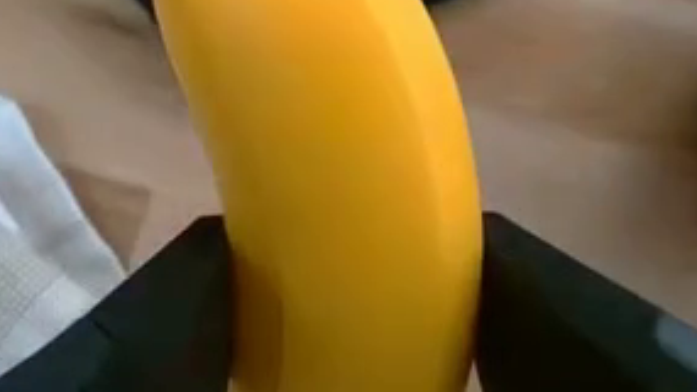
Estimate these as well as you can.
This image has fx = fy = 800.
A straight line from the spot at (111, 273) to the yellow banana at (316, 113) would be 13.0 cm long.
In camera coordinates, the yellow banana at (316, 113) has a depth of 8.5 cm.
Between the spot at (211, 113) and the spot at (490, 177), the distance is 13.3 cm.
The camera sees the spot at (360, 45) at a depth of 8.3 cm.
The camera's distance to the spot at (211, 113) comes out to 8.9 cm.
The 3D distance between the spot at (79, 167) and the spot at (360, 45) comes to 14.2 cm.
